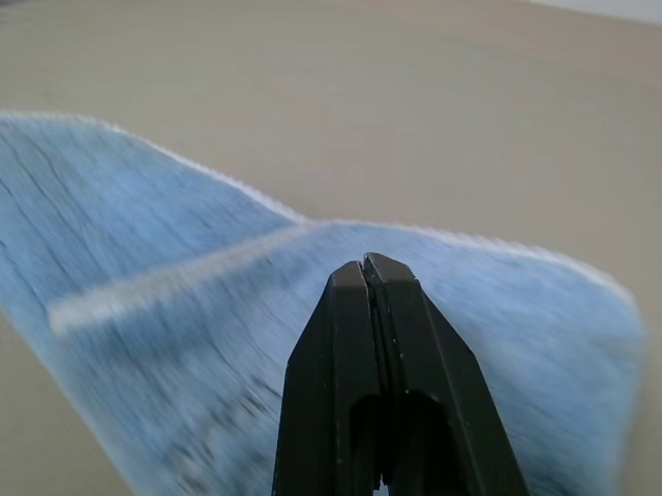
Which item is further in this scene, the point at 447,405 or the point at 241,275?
the point at 241,275

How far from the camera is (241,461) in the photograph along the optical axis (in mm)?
83

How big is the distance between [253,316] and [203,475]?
0.037 metres

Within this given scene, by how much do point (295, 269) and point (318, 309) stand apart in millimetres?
41

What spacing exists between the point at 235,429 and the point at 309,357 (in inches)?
1.37

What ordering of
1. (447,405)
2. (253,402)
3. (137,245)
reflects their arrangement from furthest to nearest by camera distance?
(137,245)
(253,402)
(447,405)

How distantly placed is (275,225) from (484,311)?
0.222 feet

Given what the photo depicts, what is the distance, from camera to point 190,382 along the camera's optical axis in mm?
95

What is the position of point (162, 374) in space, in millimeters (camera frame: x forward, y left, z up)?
(97, 39, -30)

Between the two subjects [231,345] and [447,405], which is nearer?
[447,405]

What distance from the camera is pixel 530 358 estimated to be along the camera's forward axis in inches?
3.69

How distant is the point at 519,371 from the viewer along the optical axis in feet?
0.302

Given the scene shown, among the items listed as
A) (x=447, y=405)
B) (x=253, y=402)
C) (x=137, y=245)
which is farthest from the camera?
(x=137, y=245)

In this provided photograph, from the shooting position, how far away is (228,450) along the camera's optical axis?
85 mm

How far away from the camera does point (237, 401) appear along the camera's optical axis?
91 mm

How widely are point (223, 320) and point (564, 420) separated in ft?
0.264

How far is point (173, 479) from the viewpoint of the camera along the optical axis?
8.3 cm

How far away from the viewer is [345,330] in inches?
2.65

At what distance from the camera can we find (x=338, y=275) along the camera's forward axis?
0.269ft

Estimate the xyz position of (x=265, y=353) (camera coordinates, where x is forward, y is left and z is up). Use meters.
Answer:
(0.098, 0.014, -0.025)

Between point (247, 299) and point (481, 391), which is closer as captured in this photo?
point (481, 391)

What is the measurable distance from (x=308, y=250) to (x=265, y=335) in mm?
31

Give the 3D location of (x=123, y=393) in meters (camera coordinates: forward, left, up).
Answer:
(0.094, 0.047, -0.034)
